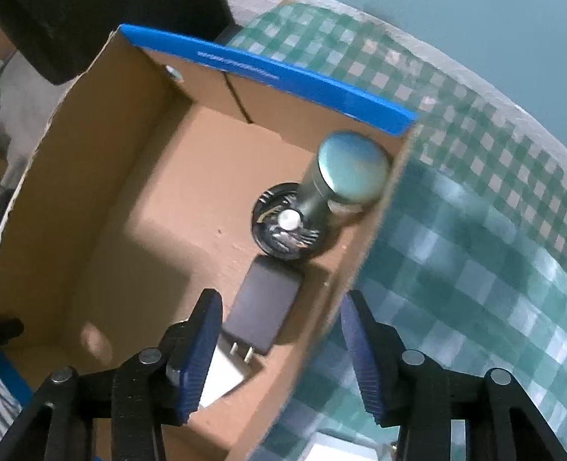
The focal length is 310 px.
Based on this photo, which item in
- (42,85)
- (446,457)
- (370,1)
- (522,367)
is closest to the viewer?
(446,457)

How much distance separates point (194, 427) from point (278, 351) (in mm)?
116

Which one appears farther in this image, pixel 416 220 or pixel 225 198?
pixel 225 198

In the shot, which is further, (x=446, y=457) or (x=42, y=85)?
(x=42, y=85)

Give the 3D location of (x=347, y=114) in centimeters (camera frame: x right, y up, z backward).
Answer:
(3.7, 6.6, -16.6)

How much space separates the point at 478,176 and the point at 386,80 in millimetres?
296

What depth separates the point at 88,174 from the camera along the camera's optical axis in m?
0.231

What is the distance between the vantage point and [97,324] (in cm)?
26.2

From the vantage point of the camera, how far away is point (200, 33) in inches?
33.32

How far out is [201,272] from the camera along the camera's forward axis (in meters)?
0.257

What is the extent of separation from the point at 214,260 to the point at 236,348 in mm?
76

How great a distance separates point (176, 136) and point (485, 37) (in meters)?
0.602

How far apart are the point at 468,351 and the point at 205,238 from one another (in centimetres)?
25.2

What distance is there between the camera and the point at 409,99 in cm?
60.4

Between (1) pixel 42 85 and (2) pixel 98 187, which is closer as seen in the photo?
(2) pixel 98 187

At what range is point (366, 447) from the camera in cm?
21.9

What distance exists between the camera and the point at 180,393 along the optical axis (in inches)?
2.75

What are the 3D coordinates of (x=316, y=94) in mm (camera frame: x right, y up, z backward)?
(19, 76, -162)

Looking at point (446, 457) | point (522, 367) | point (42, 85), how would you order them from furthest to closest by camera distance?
point (42, 85), point (522, 367), point (446, 457)

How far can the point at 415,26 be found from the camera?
1.757 ft

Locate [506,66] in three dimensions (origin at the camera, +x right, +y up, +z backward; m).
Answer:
(0.462, 0.334, -0.449)

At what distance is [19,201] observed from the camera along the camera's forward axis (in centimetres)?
16.9

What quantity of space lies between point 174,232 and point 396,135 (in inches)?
7.86
